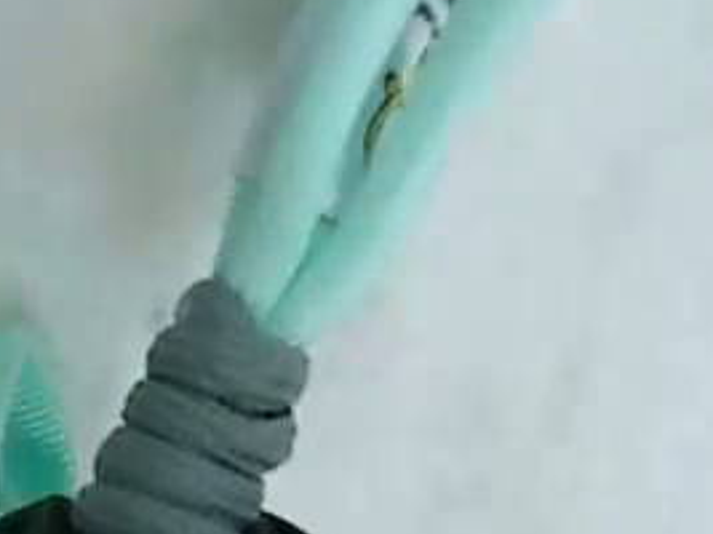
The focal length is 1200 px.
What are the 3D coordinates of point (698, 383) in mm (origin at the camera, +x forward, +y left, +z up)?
(174, -47, -16)

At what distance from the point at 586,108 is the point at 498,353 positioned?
3.6cm

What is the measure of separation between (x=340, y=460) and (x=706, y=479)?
0.05 m

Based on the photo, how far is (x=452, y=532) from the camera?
0.608ft

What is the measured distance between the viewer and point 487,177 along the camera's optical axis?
0.16 metres

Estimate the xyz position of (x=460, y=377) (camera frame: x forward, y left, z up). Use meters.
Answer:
(0.172, -0.015, -0.016)

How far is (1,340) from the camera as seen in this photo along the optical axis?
164 millimetres

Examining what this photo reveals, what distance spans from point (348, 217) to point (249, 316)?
14mm

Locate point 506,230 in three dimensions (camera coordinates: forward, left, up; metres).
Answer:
(0.162, -0.019, 0.004)

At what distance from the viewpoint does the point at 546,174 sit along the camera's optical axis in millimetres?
158

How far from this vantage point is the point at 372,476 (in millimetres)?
180

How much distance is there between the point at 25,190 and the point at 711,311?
93 mm

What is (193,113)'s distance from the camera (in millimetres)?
152

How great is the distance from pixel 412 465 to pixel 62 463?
0.05 m

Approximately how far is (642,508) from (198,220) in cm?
8.1

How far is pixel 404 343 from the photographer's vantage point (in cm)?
16.9

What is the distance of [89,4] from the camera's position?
146 mm

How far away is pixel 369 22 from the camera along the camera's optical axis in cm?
12.2
